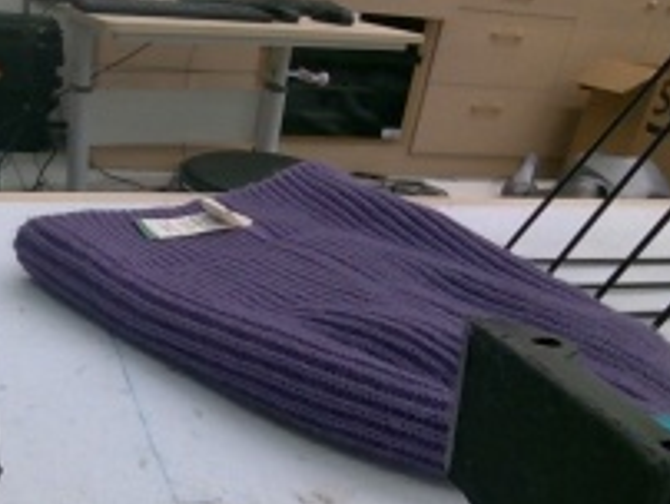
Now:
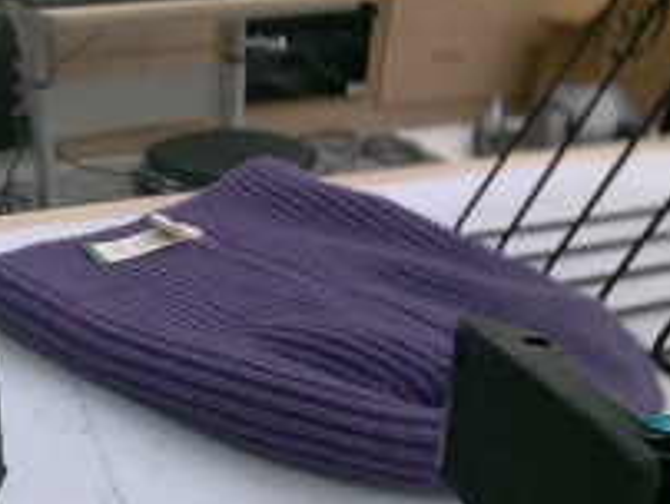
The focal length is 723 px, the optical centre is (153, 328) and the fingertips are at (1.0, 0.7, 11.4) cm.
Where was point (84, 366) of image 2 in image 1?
[128, 330]
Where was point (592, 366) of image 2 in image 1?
[647, 386]
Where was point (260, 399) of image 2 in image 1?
[311, 375]
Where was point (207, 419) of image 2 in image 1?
[252, 391]
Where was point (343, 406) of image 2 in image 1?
[396, 389]
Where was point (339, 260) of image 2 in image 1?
[390, 262]
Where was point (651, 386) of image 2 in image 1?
out of view
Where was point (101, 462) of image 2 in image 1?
[140, 421]
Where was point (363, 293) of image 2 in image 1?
[414, 294]
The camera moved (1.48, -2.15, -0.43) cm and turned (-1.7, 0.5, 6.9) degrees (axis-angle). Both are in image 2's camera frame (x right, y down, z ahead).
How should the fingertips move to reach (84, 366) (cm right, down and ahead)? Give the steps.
In image 1: (128, 330)
Lens distortion: small
Without the rotation = (128, 330) rotated by (1.7, -0.5, -6.9) degrees = (121, 312)
Disparity in y = 312 - 366 = -54 px
Pixels from centre = 312 - 328 = -16 px
Depth = (focal length · move down - pixels from centre · move ahead) / disparity = (723 · (-2.15) - (-16) · (-0.43)) / (-54) = (-1554.45 - 6.88) / (-54) = -1561.33 / (-54) = 28.9 cm
Right of the camera = (x - centre x) · depth / focal length = (84 - 153) · 28.9 / 723 = -2.8 cm
Down from the camera = (y - centre y) · depth / focal length = (366 - 328) · 28.9 / 723 = 1.5 cm
Offset = (right, down, depth) - fingertips = (-2.8, 1.5, 28.9) - (1.0, 0.7, 11.4) = (-3.8, 0.8, 17.5) cm
Between the fingers? no
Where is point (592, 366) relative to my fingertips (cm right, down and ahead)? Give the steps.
In image 1: (647, 386)
Lens distortion: small
Without the rotation = (647, 386) rotated by (1.7, -0.5, -6.9) degrees = (640, 305)
Disparity in y = 305 - 366 = -61 px
Pixels from centre = 305 - 328 = -23 px
Depth = (focal length · move down - pixels from centre · move ahead) / disparity = (723 · (-2.15) - (-23) · (-0.43)) / (-61) = (-1554.45 - 9.89) / (-61) = -1564.34 / (-61) = 25.6 cm
Right of the camera ≈ 15.7 cm
Down from the camera ≈ 1.4 cm
Offset = (right, down, depth) - fingertips = (15.7, 1.4, 25.6) - (1.0, 0.7, 11.4) = (14.7, 0.7, 14.2) cm
Between the fingers? no
